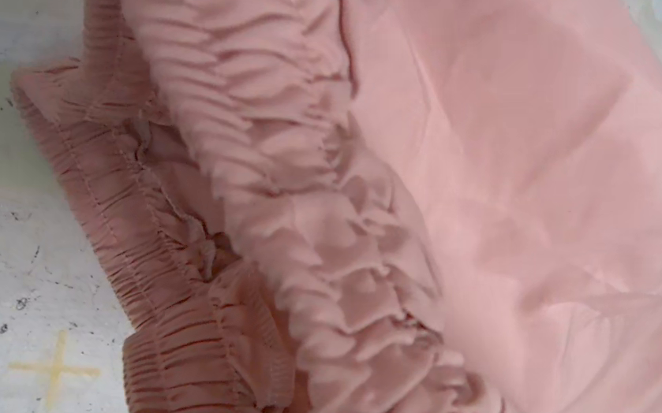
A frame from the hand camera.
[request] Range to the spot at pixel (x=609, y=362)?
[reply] The depth of the spot at pixel (x=609, y=362) is 0.317 m.
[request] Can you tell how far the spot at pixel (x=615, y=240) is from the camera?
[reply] The camera depth at the spot at pixel (x=615, y=240) is 0.240 m.
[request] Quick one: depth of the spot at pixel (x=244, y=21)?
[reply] Along the camera's viewing axis, the spot at pixel (x=244, y=21) is 0.102 m out.
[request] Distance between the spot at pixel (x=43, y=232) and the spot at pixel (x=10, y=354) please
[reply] Measured in 3D, the distance from the spot at pixel (x=43, y=232) to the spot at pixel (x=10, y=354) is 0.050 m.
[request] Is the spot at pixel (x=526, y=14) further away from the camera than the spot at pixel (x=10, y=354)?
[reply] No
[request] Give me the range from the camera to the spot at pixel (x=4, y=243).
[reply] The spot at pixel (x=4, y=243) is at a depth of 0.237 m.
